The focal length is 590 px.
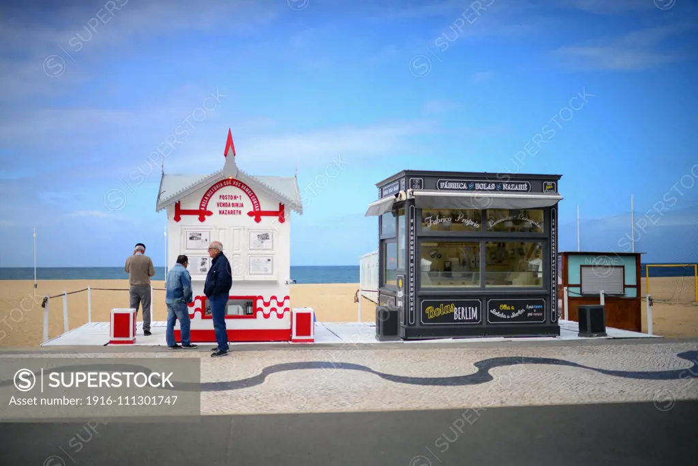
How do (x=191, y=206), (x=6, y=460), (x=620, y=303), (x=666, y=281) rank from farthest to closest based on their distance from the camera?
1. (x=666, y=281)
2. (x=620, y=303)
3. (x=191, y=206)
4. (x=6, y=460)

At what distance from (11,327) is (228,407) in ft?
39.7

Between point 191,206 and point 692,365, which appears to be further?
point 191,206

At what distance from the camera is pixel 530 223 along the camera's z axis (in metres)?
13.2

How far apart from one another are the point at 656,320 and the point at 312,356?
45.5 ft

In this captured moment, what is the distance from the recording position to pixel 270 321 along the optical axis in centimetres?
1182

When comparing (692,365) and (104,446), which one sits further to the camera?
(692,365)

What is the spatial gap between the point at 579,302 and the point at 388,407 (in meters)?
10.3

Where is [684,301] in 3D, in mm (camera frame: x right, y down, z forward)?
(15064, 3074, 26484)

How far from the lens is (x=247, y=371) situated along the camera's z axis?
29.4ft

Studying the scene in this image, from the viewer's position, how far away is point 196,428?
5949 millimetres

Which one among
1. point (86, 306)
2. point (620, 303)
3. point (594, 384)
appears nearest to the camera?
point (594, 384)

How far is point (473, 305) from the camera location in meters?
12.7

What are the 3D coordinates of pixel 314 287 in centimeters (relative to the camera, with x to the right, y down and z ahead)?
(-248, 390, 4247)

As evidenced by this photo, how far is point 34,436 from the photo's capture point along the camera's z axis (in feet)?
18.6

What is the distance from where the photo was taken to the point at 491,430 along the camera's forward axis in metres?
6.01

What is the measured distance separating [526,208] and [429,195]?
2.46m

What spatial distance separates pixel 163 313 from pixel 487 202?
11.7 meters

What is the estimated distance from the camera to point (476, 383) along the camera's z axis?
8328 millimetres

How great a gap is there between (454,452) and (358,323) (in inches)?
381

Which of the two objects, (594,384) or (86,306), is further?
(86,306)

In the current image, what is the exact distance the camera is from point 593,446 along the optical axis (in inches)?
219

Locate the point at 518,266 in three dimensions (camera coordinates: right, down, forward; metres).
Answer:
(3.80, 0.74, 13.23)
